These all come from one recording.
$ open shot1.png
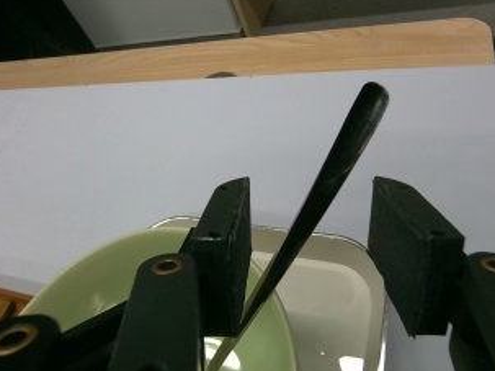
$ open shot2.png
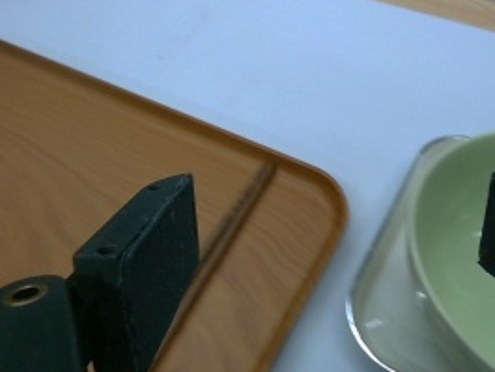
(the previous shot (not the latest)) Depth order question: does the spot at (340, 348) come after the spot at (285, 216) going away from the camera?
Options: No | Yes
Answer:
No
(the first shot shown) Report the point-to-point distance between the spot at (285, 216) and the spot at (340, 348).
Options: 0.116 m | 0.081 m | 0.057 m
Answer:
0.081 m
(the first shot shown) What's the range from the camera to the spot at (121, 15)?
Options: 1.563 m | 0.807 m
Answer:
1.563 m
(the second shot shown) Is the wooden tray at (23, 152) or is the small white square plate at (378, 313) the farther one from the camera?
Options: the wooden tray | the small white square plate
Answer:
the wooden tray
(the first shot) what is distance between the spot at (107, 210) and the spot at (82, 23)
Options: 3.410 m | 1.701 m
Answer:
1.701 m
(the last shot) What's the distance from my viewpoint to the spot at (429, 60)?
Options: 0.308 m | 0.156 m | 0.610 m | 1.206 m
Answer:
0.308 m
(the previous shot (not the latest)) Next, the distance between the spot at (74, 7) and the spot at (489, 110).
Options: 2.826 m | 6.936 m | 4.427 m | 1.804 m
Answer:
1.804 m
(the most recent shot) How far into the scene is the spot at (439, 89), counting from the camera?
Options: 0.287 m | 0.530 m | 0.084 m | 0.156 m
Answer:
0.287 m
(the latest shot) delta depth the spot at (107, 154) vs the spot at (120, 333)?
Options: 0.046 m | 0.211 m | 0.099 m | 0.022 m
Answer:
0.211 m
